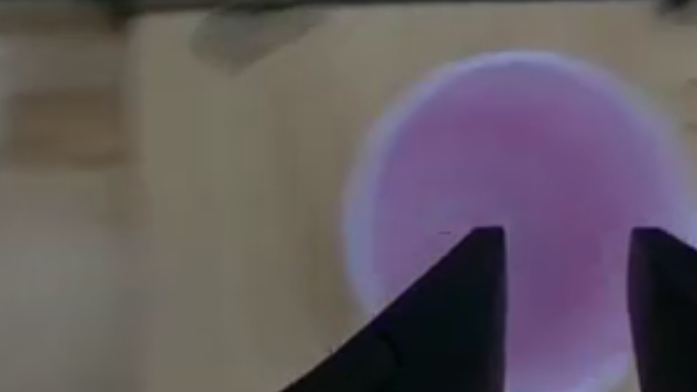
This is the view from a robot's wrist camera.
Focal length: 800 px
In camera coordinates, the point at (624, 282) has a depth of 21.7cm.
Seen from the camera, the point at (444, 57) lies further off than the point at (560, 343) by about 7.5cm.
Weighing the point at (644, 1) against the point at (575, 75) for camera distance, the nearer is the point at (575, 75).
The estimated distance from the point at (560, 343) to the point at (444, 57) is 11.9cm.
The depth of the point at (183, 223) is 27.6cm.
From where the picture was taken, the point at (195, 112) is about 28.0cm away.
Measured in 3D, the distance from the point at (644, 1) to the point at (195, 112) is 17.2cm.
